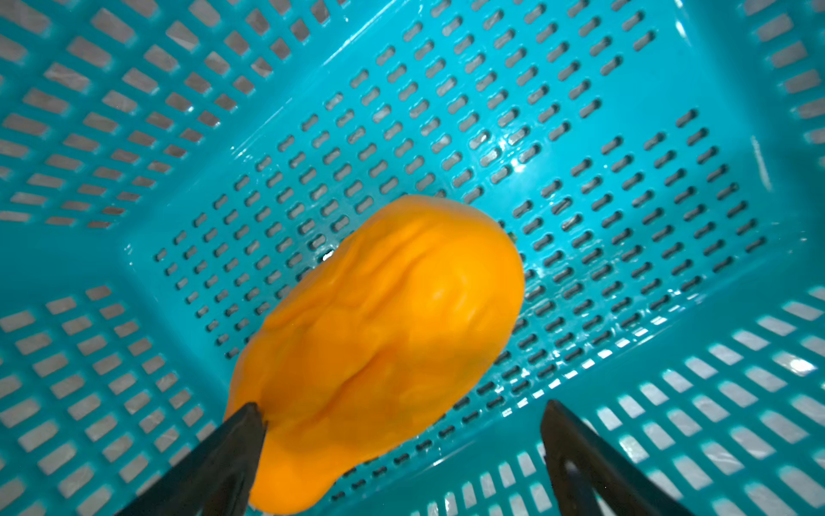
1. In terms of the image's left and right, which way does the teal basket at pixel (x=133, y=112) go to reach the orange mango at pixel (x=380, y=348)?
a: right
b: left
a
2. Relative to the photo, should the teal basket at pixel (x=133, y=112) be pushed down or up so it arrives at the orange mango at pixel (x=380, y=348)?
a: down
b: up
a
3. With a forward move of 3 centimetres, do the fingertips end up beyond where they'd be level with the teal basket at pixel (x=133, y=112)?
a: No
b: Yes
a
